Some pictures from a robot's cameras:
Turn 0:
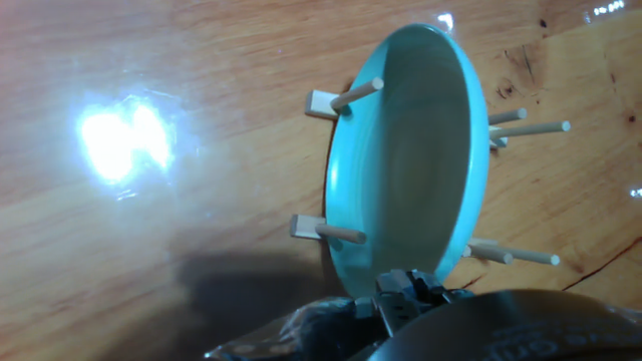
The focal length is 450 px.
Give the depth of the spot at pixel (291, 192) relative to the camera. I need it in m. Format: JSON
{"result_m": 0.409}
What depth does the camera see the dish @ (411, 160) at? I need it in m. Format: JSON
{"result_m": 0.342}
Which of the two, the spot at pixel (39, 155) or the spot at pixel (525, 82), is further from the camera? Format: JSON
{"result": "spot at pixel (525, 82)"}
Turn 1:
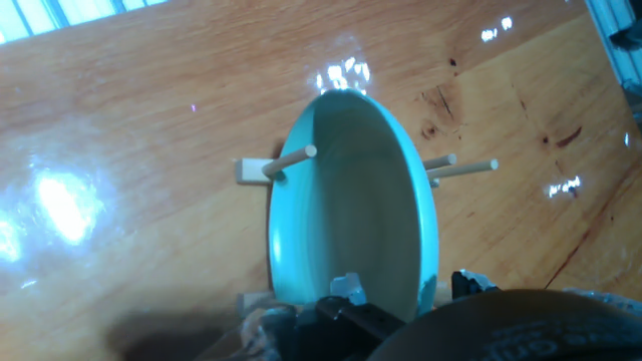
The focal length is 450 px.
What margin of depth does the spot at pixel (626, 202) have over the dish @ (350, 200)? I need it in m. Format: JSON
{"result_m": 0.305}
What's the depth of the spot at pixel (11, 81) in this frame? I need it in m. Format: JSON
{"result_m": 0.329}
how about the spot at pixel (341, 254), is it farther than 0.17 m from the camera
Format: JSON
{"result": true}
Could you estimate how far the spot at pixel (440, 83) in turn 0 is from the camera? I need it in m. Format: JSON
{"result_m": 0.309}
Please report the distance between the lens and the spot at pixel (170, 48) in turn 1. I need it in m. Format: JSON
{"result_m": 0.384}
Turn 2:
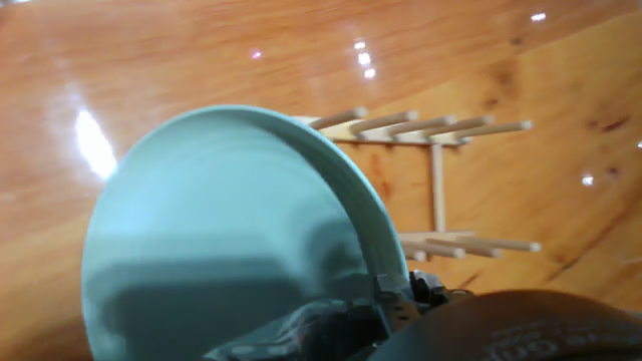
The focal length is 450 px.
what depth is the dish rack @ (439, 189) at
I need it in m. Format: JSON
{"result_m": 0.488}
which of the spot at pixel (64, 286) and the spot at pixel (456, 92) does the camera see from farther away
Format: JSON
{"result": "spot at pixel (456, 92)"}
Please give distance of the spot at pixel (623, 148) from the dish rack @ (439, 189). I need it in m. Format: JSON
{"result_m": 0.340}
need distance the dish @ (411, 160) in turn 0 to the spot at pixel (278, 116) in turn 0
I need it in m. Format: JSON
{"result_m": 0.132}
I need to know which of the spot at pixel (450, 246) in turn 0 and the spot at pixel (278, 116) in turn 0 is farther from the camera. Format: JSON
{"result": "spot at pixel (278, 116) in turn 0"}
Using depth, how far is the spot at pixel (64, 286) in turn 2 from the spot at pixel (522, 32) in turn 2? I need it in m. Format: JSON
{"result_m": 0.562}
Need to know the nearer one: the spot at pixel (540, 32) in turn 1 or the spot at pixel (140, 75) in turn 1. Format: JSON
{"result": "spot at pixel (140, 75) in turn 1"}
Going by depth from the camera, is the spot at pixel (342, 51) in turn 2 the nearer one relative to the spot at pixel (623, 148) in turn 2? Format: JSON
{"result": true}
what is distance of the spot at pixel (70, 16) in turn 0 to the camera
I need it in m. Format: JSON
{"result_m": 0.354}
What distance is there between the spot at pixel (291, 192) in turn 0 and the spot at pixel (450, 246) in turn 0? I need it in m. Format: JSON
{"result_m": 0.198}
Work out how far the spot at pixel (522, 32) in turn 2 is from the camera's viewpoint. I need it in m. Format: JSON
{"result_m": 0.569}
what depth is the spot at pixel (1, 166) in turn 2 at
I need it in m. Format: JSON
{"result_m": 0.329}
